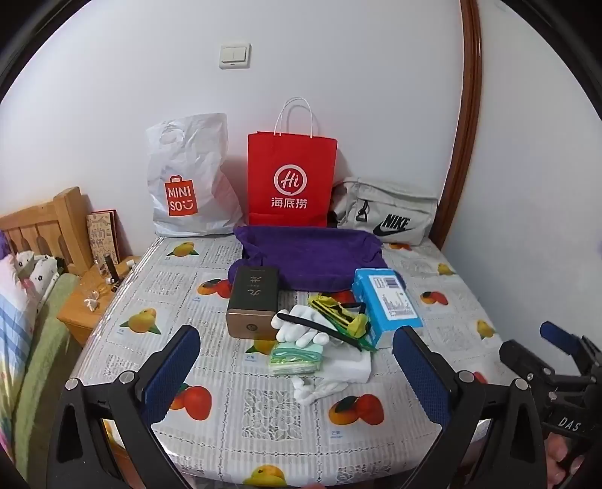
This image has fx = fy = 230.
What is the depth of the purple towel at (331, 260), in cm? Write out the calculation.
True size ≈ 32.6 cm
Endpoints: (248, 257), (384, 262)
Apparent size = √((384 − 248)² + (262 − 257)²) = 136 px
Distance from the camera = focal length × true size ÷ apparent size = 230 × 32.6 ÷ 136 = 55.1 cm
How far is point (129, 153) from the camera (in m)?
0.571
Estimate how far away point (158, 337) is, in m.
0.333
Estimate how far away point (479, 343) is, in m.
0.369
